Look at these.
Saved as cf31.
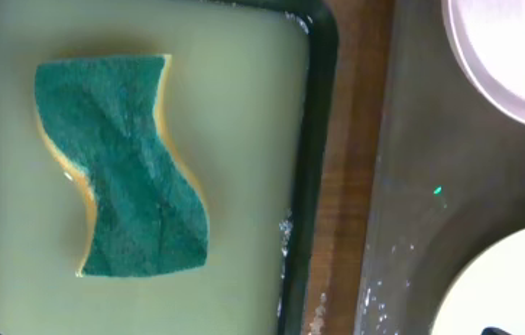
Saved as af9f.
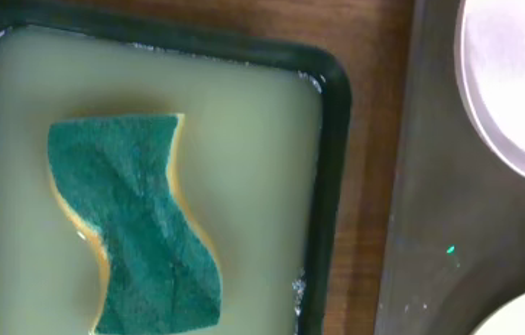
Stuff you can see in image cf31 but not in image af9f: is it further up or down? down
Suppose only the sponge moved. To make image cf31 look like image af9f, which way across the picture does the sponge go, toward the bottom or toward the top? toward the bottom
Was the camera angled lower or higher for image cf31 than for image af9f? lower
